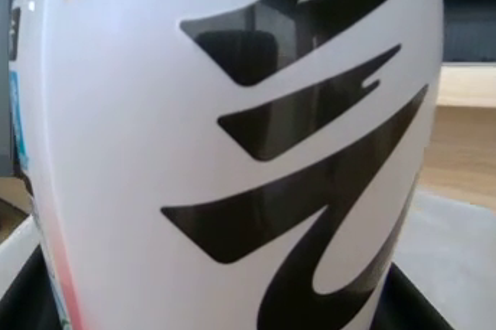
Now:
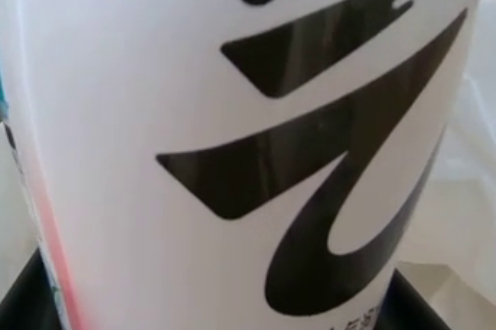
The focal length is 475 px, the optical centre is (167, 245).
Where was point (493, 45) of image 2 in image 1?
hidden
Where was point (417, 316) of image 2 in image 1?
on the gripper
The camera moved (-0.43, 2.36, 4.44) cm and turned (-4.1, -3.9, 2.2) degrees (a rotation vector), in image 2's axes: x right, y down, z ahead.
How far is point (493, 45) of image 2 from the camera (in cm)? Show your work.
Match in image 1: hidden, so can't triangulate
Estimated depth ≈ 11.9 cm
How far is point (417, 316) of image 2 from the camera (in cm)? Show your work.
Match in image 1: it moves with the camera, so can't triangulate
Estimated depth ≈ 9.0 cm
